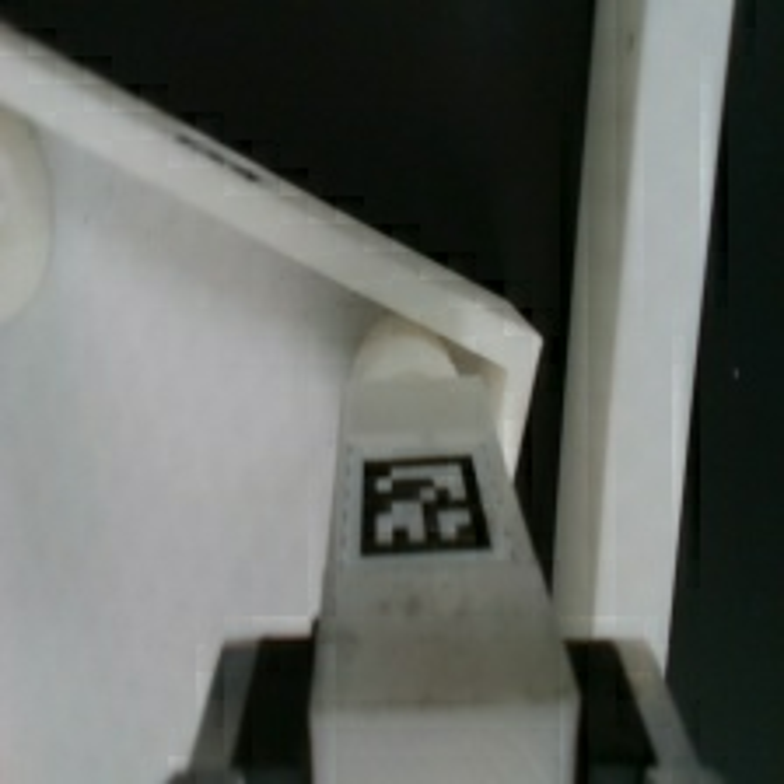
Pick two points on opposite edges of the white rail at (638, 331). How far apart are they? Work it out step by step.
Physical size ≈ 3.3 cm
Opposite edges: (571, 324), (696, 337)
Size in the image = √((696 − 571)² + (337 − 324)²) = 126 px
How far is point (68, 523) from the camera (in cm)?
15.8
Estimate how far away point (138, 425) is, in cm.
15.6
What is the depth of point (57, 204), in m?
0.147
